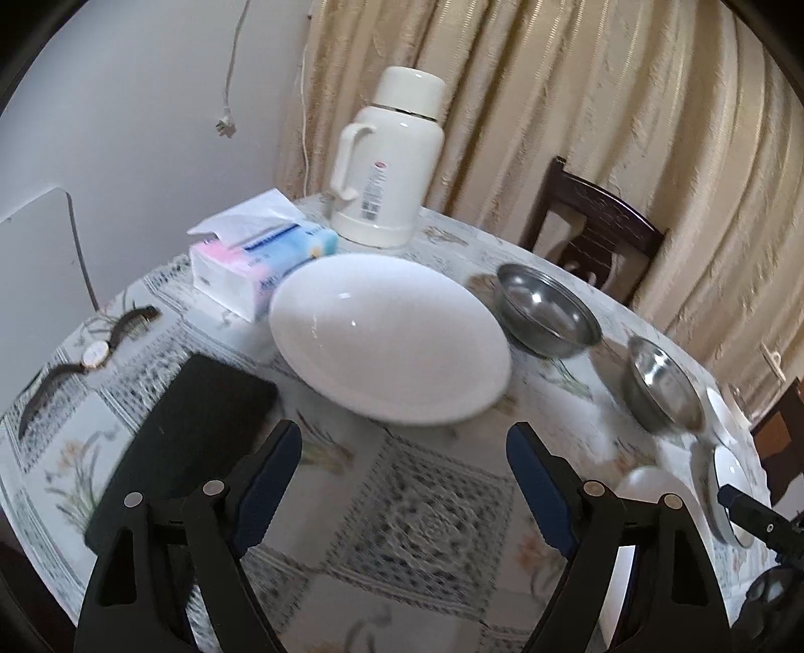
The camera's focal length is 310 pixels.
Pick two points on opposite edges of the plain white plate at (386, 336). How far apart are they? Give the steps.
Actual size ≈ 19.5 cm
Edge pixels: (271, 300), (509, 379)
Size in the image = √((509 − 271)² + (379 − 300)²) = 251 px
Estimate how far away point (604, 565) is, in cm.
4.1
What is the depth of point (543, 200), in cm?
70.7
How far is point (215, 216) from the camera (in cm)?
24.6
